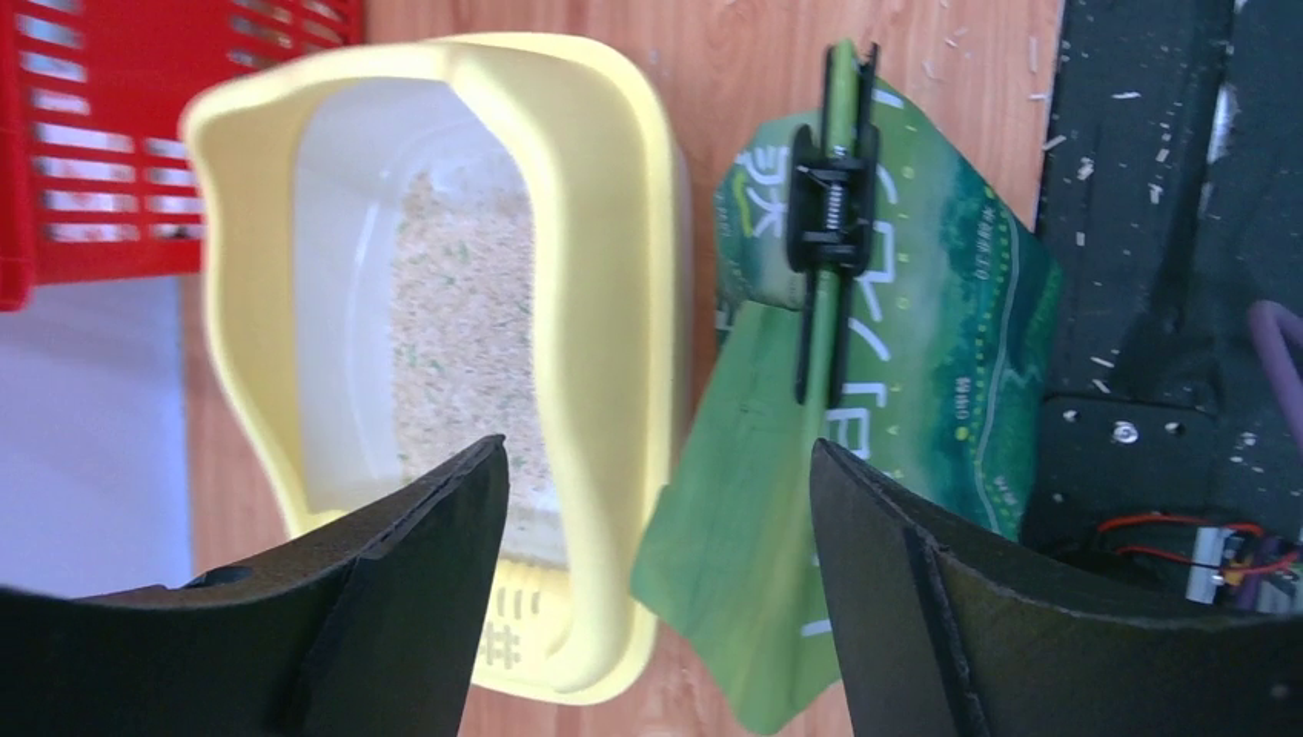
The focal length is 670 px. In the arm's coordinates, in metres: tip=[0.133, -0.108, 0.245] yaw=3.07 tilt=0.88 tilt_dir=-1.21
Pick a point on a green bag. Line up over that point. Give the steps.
Green bag: pixel (956, 290)
Going straight down, the gripper lands at: (765, 403)
Offset right in the image ≈ 0.054 m
Offset up in the image ≈ 0.038 m
Image right, in the arm's axes = (cos(yaw), sin(yaw)) = (cos(3.07), sin(3.07)) = (-0.997, 0.072)
Image up, in the arm's axes = (-sin(yaw), cos(yaw)) = (-0.072, -0.997)
Move = offset right · image right + offset up · image up = 0.054 · (-0.997, 0.072) + 0.038 · (-0.072, -0.997) = (-0.057, -0.034) m
Goal = tip + move = (0.133, -0.108) + (-0.057, -0.034) = (0.076, -0.142) m
Distance to move = √((-0.057)² + (-0.034)²) = 0.066 m
Already lined up (within 0.02 m)? 0.066 ≥ 0.02, so no
